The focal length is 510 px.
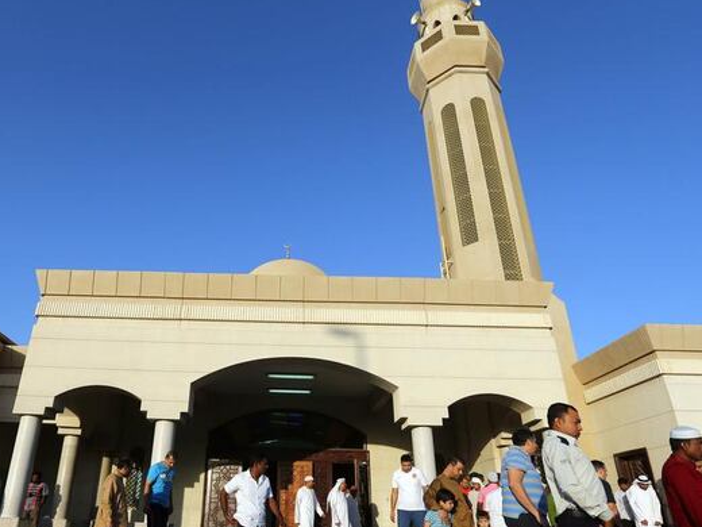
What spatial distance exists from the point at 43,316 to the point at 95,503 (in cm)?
589

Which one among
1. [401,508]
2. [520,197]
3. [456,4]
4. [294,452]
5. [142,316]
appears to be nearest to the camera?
[401,508]

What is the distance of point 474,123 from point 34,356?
16.6m

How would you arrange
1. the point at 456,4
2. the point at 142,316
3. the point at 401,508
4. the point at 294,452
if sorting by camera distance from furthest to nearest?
the point at 456,4 → the point at 294,452 → the point at 142,316 → the point at 401,508

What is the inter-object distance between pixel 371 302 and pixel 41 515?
9.28 meters

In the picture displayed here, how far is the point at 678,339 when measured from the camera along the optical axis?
10.9 m

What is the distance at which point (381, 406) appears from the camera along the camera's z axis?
545 inches

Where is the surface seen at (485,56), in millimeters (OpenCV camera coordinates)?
(5030, -7930, 21426)

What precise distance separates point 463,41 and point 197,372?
56.7 ft

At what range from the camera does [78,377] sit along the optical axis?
936cm

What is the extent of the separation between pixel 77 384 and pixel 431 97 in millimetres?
17131

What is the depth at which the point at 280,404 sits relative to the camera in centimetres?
1393

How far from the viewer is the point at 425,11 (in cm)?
2495

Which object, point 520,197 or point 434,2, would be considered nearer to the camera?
point 520,197

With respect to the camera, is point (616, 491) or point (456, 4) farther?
point (456, 4)

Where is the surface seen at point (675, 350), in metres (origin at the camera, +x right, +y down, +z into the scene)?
(6.25, 1.75, 10.88)

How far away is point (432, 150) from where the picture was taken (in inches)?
832

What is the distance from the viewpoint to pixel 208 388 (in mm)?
12903

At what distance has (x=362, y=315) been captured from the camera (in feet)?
36.2

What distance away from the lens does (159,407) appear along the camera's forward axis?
9.41 metres

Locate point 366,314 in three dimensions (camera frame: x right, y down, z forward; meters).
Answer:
(0.29, 1.11, 11.07)

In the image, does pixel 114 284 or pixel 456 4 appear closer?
pixel 114 284

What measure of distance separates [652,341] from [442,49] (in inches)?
582
